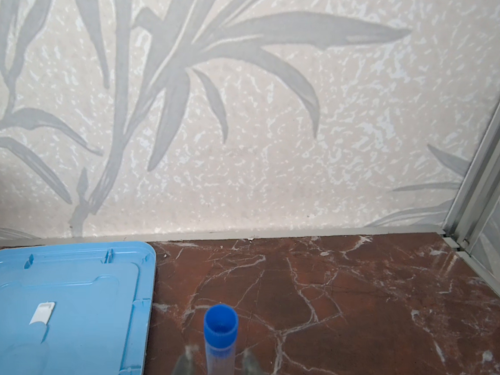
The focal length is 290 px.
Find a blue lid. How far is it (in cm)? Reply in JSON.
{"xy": [219, 317], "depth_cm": 13.4}
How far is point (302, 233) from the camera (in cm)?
43.7
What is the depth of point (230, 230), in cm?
47.4
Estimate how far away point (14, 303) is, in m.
0.34
